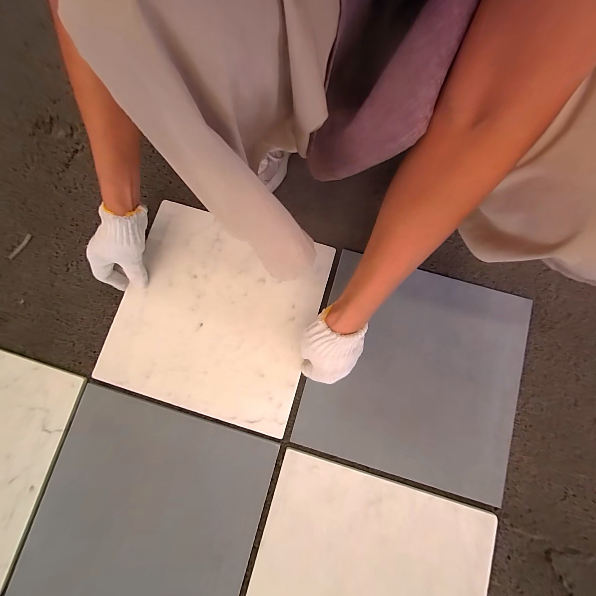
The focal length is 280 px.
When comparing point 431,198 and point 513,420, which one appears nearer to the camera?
point 431,198

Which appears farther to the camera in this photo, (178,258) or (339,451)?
(178,258)

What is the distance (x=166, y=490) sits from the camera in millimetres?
403

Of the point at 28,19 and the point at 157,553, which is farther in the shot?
the point at 28,19

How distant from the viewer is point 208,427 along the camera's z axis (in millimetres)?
424

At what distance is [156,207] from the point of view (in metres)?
0.470

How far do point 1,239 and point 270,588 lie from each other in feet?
2.272

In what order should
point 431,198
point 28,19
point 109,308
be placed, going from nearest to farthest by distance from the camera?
point 431,198
point 109,308
point 28,19

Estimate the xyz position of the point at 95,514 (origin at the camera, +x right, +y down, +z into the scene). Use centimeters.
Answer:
(-28.2, 30.2, 38.7)

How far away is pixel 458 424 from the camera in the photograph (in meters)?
0.393

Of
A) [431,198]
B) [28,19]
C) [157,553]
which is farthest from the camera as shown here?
[28,19]

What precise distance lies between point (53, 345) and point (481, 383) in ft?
2.177

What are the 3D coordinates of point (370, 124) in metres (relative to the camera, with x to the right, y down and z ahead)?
(0.054, -0.130, 0.208)

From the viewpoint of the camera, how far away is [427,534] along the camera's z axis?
37.5 cm

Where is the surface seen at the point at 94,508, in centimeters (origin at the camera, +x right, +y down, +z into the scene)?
(-28.5, 29.4, 38.8)

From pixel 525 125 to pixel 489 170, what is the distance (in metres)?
0.027

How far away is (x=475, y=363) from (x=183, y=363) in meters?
0.432

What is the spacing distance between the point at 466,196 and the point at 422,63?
8.8cm

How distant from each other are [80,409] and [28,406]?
80 mm

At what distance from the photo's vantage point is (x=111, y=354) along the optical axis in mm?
434

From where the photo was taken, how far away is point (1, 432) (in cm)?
41.6

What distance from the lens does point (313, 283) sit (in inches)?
17.29

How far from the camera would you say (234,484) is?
15.65 inches
